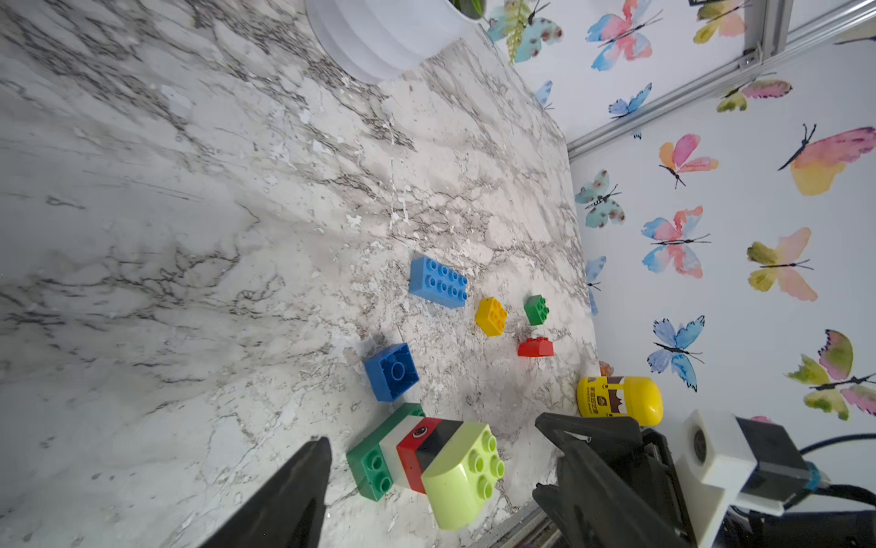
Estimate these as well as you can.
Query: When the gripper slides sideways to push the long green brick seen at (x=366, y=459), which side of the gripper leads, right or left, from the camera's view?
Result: left
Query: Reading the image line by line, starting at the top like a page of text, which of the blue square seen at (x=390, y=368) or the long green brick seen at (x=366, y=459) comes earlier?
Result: the blue square
